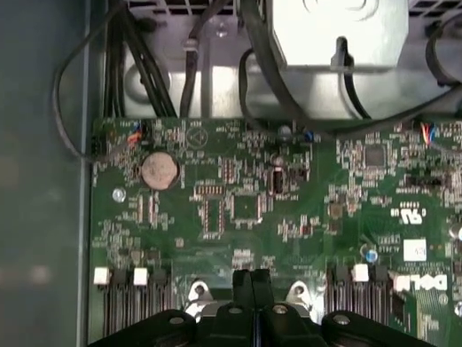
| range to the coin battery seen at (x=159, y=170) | 19.6 centimeters |
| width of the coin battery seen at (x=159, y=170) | 2.1 centimeters |
